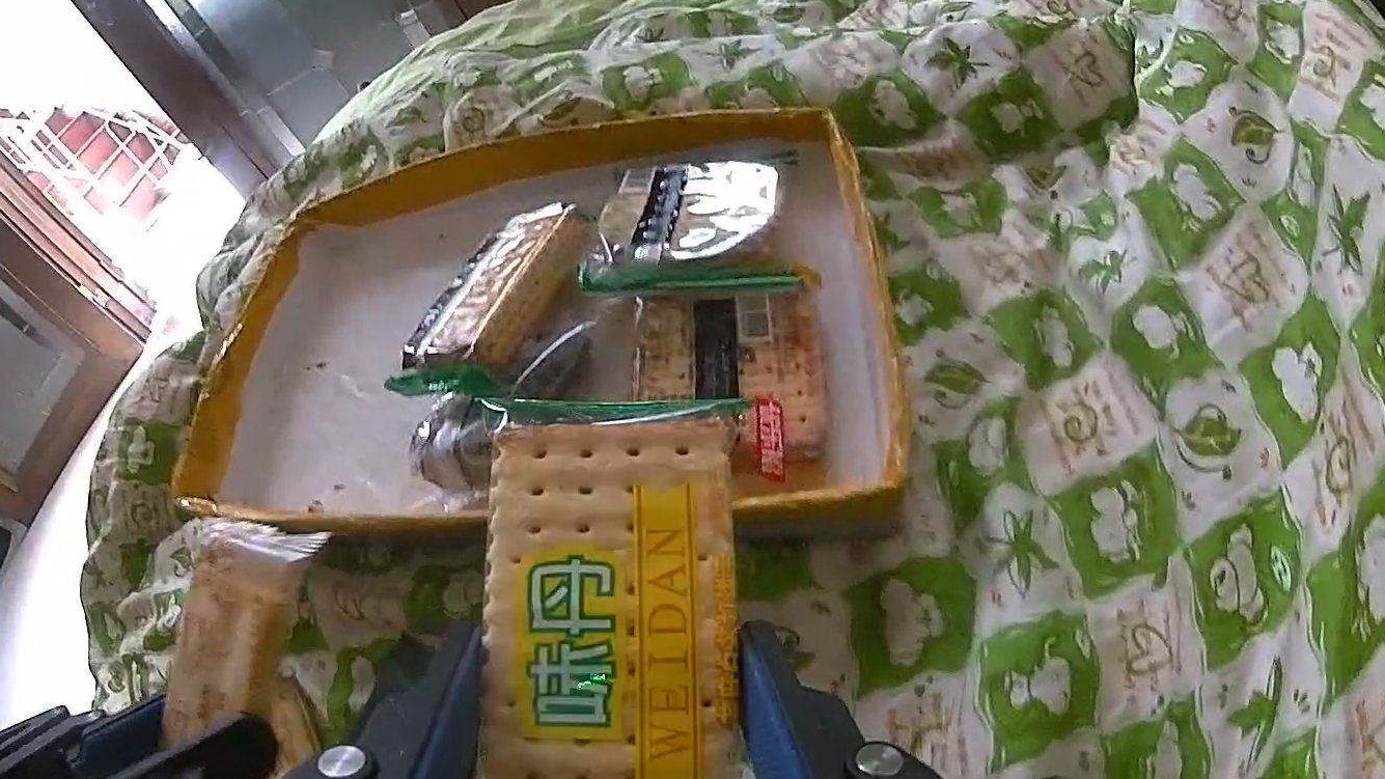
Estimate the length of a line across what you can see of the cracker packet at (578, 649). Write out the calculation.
Actual span: about 4.4 cm
Edge pixels: (486, 649), (736, 650)
Span in the image = sqrt((736 - 486)^2 + (650 - 649)^2) = 250 px
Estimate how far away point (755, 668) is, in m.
0.099
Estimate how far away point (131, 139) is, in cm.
267.2
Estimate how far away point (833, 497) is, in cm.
16.1
